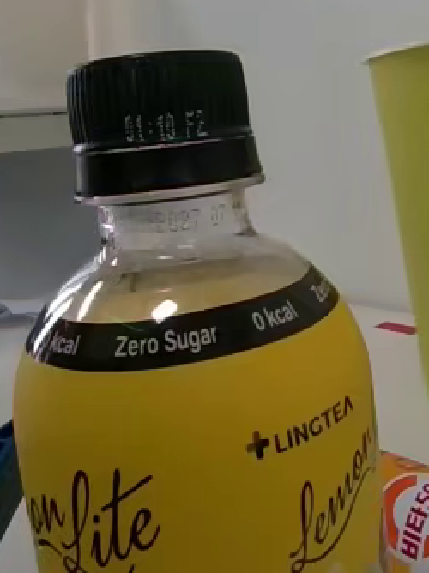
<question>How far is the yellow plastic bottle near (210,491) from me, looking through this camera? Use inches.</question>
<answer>Roughly 3.8 inches from the viewpoint.</answer>
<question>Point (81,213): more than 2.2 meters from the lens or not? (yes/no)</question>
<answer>no</answer>
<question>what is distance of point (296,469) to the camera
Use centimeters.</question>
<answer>Approximately 10.0 centimeters.</answer>
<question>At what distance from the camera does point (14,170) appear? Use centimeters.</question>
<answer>I'd estimate 118.0 centimeters.</answer>
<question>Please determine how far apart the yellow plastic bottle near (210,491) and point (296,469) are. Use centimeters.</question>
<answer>Best guess: 1.3 centimeters.</answer>
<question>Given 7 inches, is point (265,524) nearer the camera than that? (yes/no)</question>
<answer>yes</answer>
